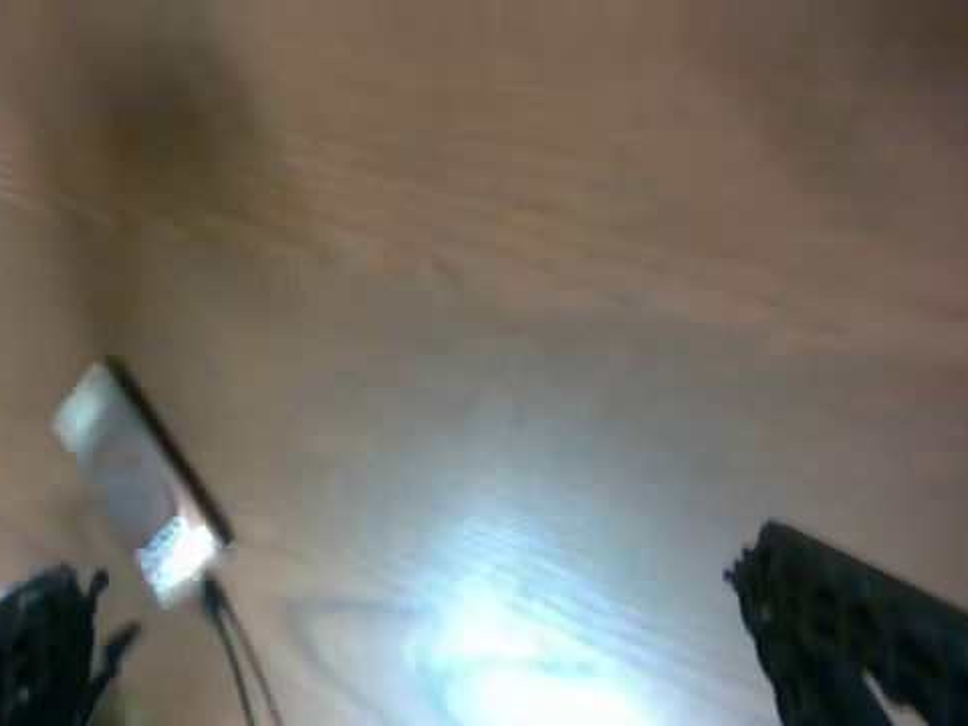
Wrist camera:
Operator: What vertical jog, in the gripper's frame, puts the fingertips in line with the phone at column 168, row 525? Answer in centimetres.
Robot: Down 22.5 centimetres.
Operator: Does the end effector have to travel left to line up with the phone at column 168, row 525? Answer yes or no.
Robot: yes
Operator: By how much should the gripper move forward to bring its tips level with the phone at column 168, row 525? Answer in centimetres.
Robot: 29.6 centimetres.
